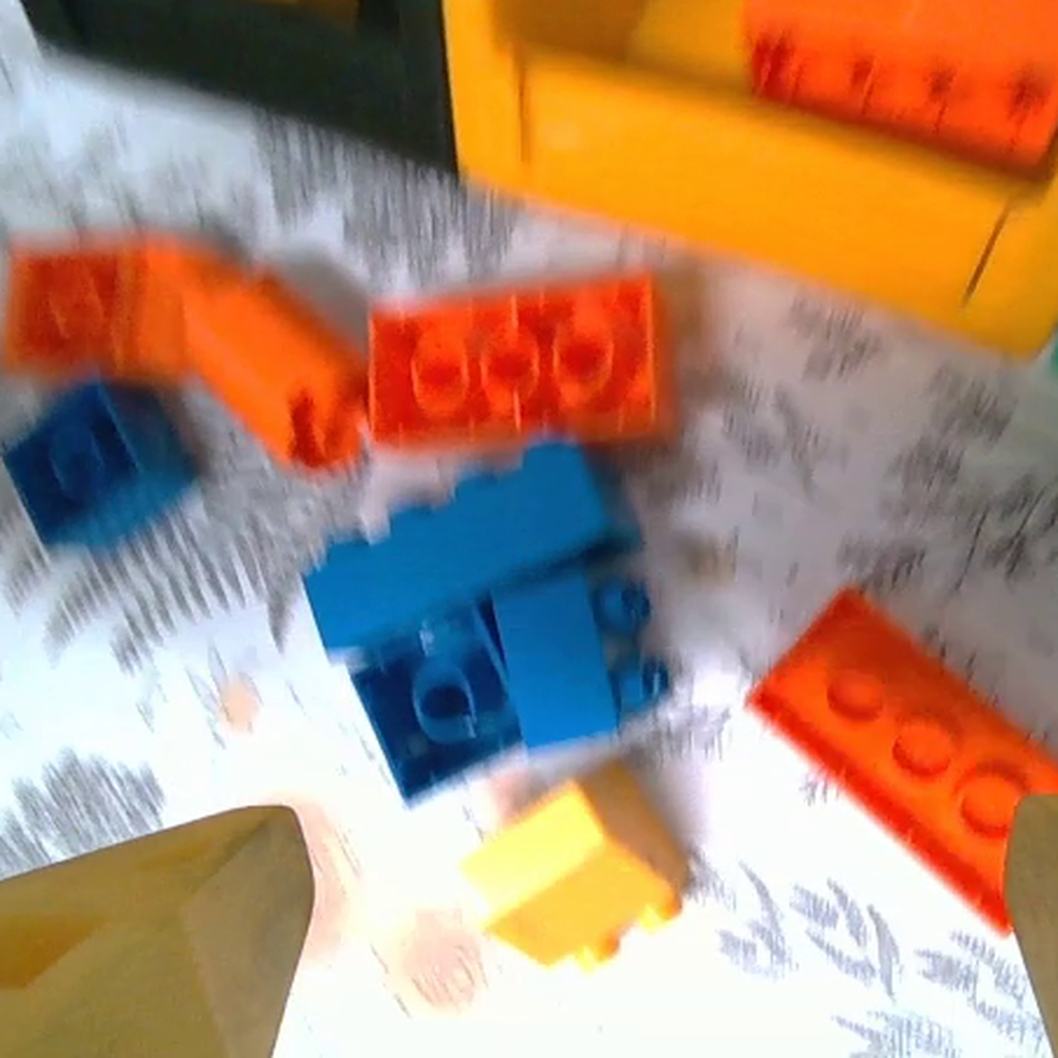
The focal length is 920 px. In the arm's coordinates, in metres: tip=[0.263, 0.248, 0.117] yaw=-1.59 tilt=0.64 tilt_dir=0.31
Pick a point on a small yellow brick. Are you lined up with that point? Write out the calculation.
Small yellow brick: pixel (582, 869)
Spot straight below the gripper: (768, 743)
Error right in the picture ≈ -0.032 m
Error up in the picture ≈ -0.021 m
Picture right, in the arm's axes = (cos(yaw), sin(yaw)) = (cos(-1.59), sin(-1.59)) = (-0.019, -1.000)
Picture up, in the arm's axes = (-sin(yaw), cos(yaw)) = (1.000, -0.019)
Move = error right × picture right + error up × picture up = -0.032 × (-0.019, -1.000) + (-0.021) × (1.000, -0.019) = (-0.020, 0.032) m
Target = tip + move = (0.263, 0.248) + (-0.020, 0.032) = (0.243, 0.280) m
Length of the move = √((-0.020)² + 0.032²) = 0.038 m
Lined up (within 0.02 m)? 0.038 ≥ 0.02, so no
